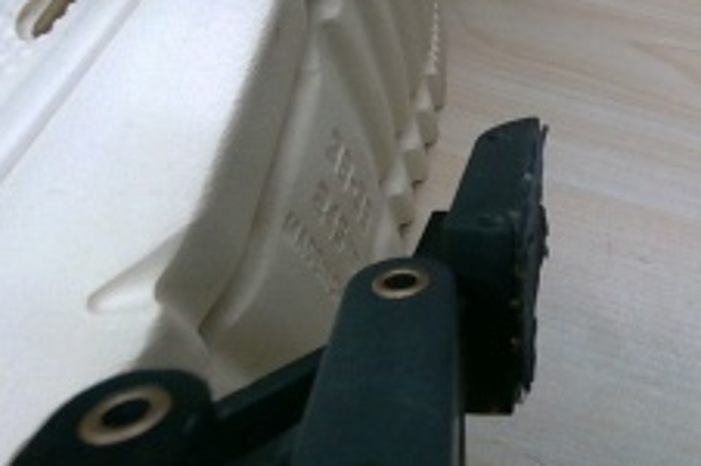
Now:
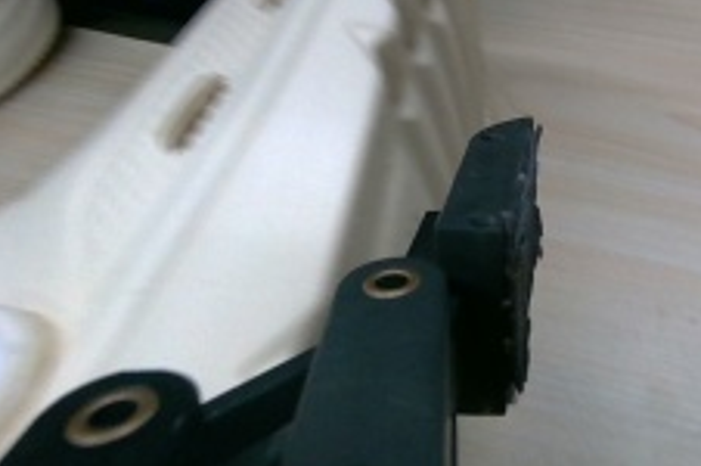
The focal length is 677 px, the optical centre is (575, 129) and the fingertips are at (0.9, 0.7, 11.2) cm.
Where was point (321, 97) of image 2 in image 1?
out of view
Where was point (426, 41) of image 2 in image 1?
out of view
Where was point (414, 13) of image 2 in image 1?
out of view
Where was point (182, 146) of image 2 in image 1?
[46, 31]
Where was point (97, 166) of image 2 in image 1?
out of view
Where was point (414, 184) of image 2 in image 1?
[333, 91]
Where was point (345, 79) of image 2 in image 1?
out of view
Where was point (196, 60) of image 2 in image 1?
out of view
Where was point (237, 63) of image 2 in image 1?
out of view
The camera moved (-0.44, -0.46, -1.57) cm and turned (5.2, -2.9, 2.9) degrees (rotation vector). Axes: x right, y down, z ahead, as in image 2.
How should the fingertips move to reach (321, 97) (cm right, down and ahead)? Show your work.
Same point in image 1: out of view, so can't triangulate
Estimated depth ≈ 12.0 cm
Right of the camera = (x - centre x) * depth / focal length = (321 - 575) * 12.0 / 677 = -4.5 cm
Down from the camera = (y - centre y) * depth / focal length = (97 - 129) * 12.0 / 677 = -0.6 cm
Offset = (right, down, depth) - fingertips = (-4.5, -0.6, 12.0) - (0.9, 0.7, 11.2) = (-5.4, -1.3, 0.8) cm
Would closing now pinch that exact spot? no
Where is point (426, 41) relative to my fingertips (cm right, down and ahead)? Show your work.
Same point in image 1: out of view, so can't triangulate
Estimated depth ≈ 16.1 cm
Right of the camera = (x - centre x) * depth / focal length = (426 - 575) * 16.1 / 677 = -3.5 cm
Down from the camera = (y - centre y) * depth / focal length = (41 - 129) * 16.1 / 677 = -2.1 cm
Offset = (right, down, depth) - fingertips = (-3.5, -2.1, 16.1) - (0.9, 0.7, 11.2) = (-4.4, -2.8, 4.9) cm
Would closing now pinch that exact spot? no
